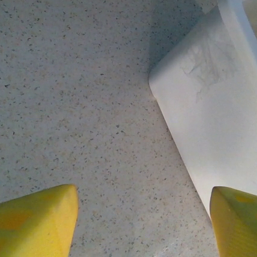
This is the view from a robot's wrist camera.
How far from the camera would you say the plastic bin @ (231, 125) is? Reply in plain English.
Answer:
Depth: 20.9 centimeters.
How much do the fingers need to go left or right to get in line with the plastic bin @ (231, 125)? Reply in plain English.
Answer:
Something like 7.8 centimeters to the right.
